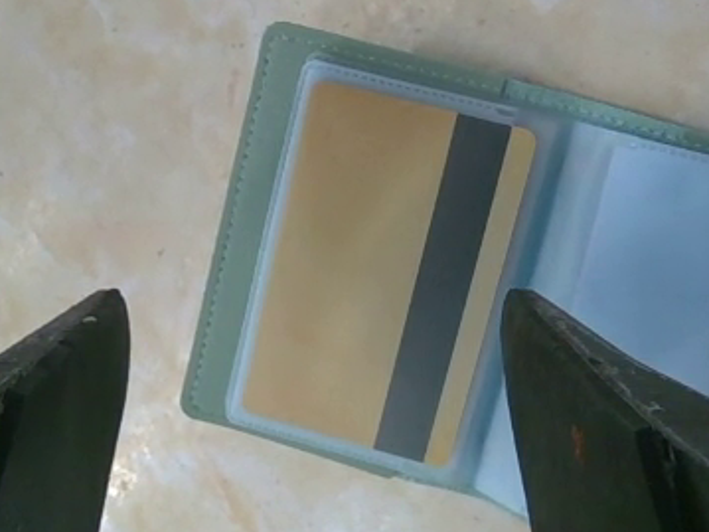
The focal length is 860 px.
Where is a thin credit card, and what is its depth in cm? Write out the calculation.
Position in the image: (403, 182)
Edge pixels: (339, 437), (425, 103)
Apparent span = √((425 − 339)² + (437 − 103)²) = 345 px
Actual span ≈ 8.5 cm
Distance = focal length × actual span / apparent span = 860 × 8.5 / 345 = 21.2 cm
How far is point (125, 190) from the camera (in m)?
0.28
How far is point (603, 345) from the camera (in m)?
0.12
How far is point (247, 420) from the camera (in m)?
0.22
